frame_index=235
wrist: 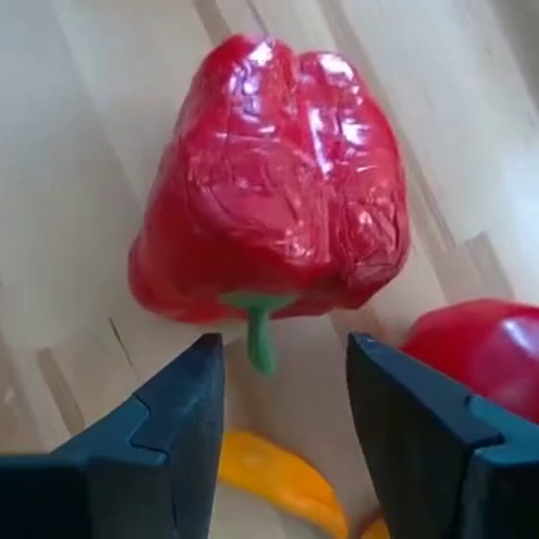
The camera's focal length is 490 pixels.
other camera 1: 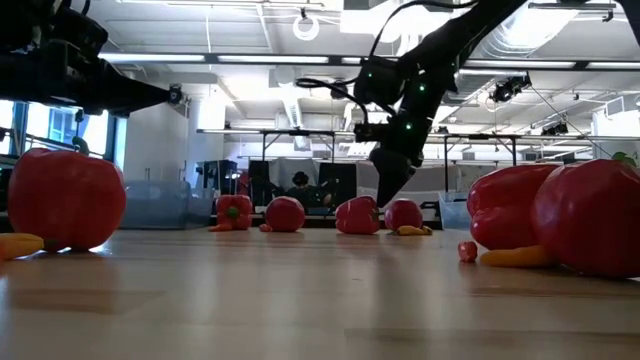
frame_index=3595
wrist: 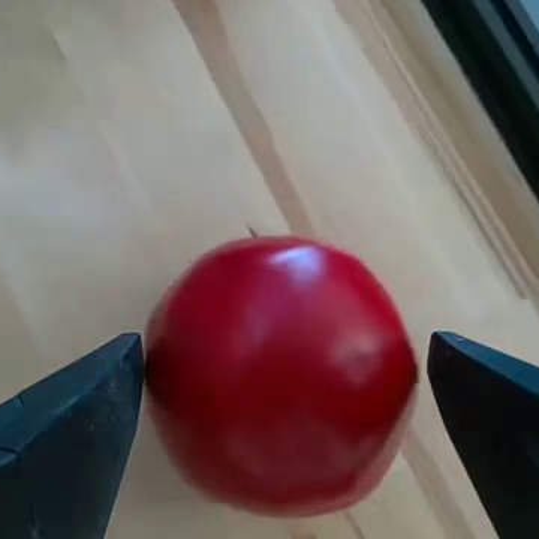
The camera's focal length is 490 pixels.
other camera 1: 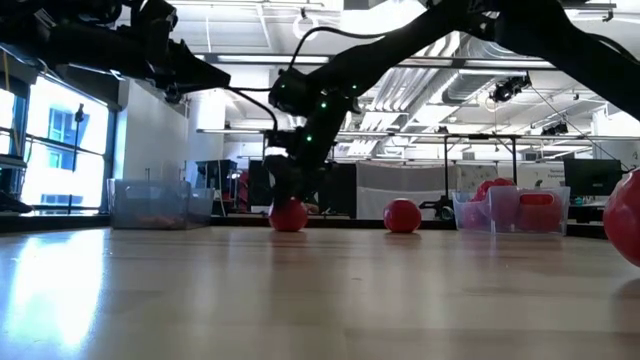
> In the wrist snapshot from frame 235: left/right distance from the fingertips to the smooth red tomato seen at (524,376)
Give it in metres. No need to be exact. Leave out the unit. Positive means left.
-0.06
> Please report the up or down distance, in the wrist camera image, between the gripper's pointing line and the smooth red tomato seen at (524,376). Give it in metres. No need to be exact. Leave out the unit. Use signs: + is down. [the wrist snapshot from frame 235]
0.01
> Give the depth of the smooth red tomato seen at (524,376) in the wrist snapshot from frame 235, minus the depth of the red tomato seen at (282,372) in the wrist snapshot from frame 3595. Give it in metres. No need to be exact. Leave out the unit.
0.02
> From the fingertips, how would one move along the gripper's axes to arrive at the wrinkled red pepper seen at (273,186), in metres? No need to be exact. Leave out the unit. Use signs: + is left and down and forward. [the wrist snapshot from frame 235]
[0.01, -0.04, 0.00]
